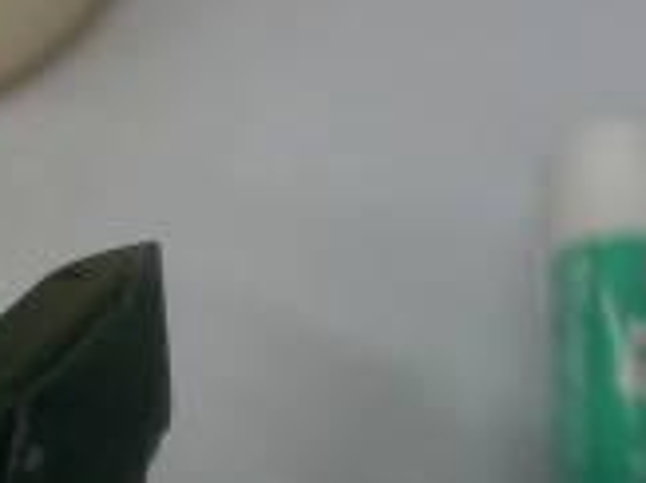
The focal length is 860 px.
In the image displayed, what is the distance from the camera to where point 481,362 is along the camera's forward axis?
0.526 ft

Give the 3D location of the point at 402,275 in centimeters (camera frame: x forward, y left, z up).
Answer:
(17.6, -1.7, -0.7)

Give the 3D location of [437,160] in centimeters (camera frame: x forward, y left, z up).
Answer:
(19.1, -2.6, 1.8)

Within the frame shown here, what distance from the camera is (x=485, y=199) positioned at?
0.181 metres

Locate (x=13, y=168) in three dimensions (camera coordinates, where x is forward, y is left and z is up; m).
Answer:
(0.222, 0.076, 0.018)

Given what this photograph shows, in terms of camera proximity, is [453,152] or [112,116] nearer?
[453,152]

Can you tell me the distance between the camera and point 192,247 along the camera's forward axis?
0.635 ft

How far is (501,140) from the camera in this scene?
0.620 feet

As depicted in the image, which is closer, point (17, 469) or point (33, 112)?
point (17, 469)

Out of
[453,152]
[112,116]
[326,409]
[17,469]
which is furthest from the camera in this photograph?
[112,116]

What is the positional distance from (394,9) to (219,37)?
47 mm

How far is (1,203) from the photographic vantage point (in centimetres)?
21.5

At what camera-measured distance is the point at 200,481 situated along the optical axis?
0.161 m

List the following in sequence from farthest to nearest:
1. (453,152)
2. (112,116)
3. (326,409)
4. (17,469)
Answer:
1. (112,116)
2. (453,152)
3. (326,409)
4. (17,469)

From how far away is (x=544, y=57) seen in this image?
0.200 metres

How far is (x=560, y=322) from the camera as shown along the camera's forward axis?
0.457 feet

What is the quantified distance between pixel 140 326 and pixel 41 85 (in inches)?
6.53

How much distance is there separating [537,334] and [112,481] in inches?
3.86

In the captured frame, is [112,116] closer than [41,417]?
No

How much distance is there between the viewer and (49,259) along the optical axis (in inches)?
7.94

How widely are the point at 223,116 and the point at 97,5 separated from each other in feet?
0.215

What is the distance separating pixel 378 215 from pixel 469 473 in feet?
0.198

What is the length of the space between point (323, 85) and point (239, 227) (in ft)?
0.145
